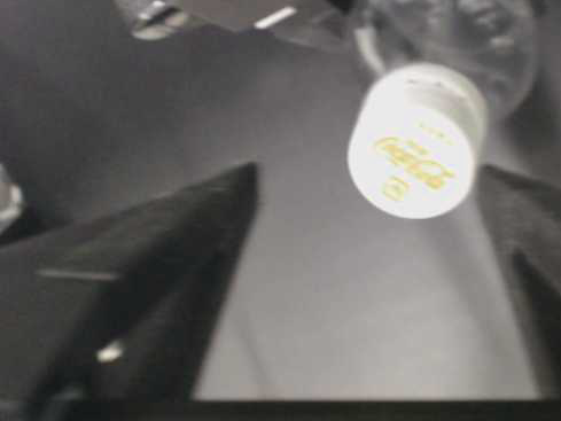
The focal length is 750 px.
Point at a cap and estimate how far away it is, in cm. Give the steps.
Location: (419, 140)
Endpoints: (396, 215), (439, 65)
Span in the image = sqrt((439 - 396)^2 + (215 - 65)^2) = 156 px
True span ≈ 3.8 cm
Distance from the camera = focal length * true span / span in the image = 750 * 3.8 / 156 = 18.3 cm
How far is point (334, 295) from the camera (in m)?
0.450
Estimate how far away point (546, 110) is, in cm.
37.6
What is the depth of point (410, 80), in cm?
17.9
